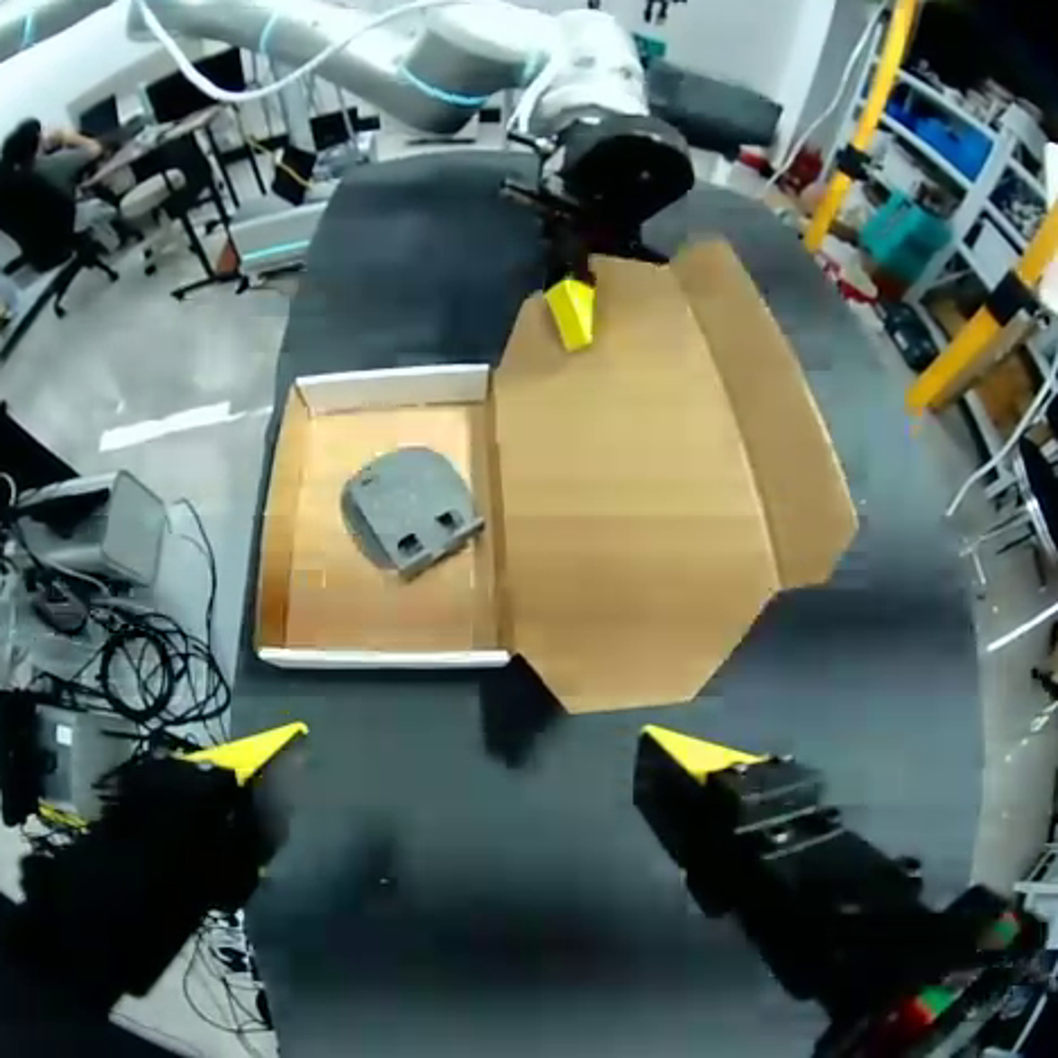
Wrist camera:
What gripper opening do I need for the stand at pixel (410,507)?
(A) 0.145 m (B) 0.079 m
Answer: B
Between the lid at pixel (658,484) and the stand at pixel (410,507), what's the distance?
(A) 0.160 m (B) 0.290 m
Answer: A
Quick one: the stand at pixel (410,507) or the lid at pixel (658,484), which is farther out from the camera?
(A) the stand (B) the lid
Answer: A
